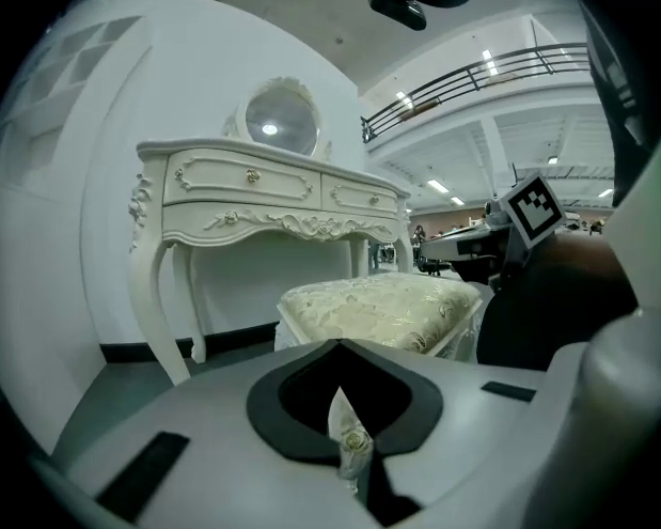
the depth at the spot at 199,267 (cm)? I'd estimate 59.3 centimeters.
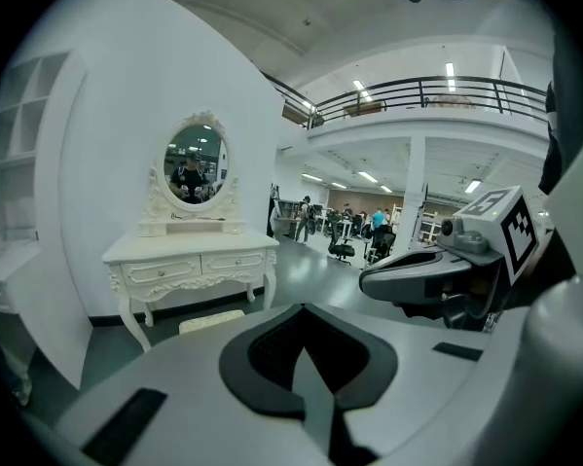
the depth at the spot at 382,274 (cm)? I'd estimate 11.9 centimeters.
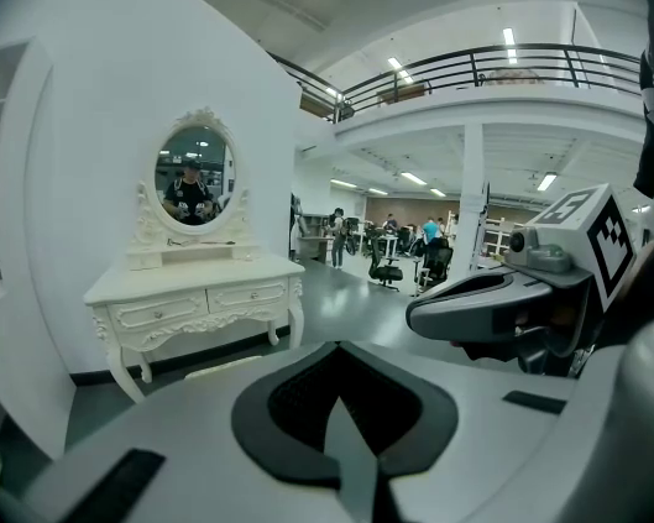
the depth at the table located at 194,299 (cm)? I'd estimate 68.7 centimeters.
